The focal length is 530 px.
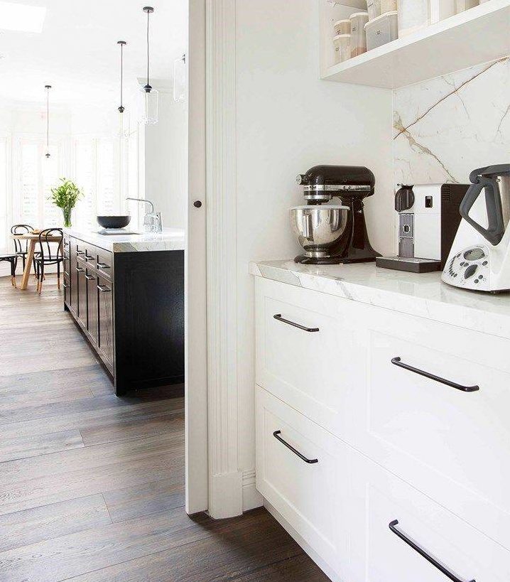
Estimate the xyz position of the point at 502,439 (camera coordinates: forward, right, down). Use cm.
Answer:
(94, 44, 26)

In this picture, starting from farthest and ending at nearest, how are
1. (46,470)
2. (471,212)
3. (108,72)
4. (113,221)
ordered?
(108,72)
(113,221)
(46,470)
(471,212)

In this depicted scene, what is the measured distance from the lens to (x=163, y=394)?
321 centimetres

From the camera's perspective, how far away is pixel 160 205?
22.9 ft

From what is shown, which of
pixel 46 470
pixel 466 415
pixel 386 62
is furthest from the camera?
pixel 46 470

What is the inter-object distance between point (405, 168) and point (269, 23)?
0.73 m

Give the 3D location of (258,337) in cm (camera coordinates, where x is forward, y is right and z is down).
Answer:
(185, 1, 16)

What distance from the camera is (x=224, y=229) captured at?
1802 mm

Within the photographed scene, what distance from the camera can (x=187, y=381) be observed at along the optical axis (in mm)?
1862

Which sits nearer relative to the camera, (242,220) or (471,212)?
(471,212)

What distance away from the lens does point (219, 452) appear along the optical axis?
1871mm

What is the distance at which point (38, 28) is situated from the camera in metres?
4.96

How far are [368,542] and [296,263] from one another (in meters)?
0.86

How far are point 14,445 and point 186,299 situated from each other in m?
1.30

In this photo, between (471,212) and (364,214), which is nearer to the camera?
(471,212)

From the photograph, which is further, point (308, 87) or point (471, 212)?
point (308, 87)

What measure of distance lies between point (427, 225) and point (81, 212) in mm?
8306

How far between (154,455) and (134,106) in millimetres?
5706

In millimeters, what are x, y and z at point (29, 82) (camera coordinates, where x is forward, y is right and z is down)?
(7316, -3129, -2888)

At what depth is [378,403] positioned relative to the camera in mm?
1264

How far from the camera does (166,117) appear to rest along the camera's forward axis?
6859 mm

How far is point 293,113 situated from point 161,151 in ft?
17.5

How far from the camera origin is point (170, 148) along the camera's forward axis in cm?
693
